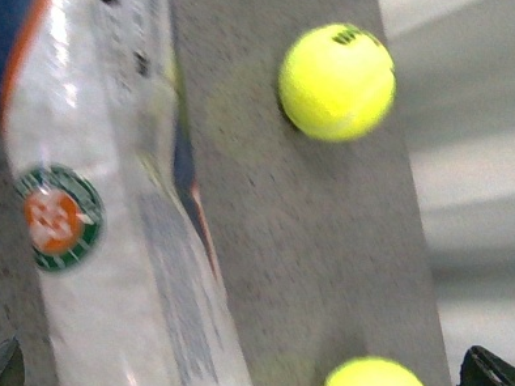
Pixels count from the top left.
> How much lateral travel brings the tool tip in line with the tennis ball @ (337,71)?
0.071 m to the right, more or less.
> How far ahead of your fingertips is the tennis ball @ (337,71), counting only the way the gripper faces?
It's 0.217 m.
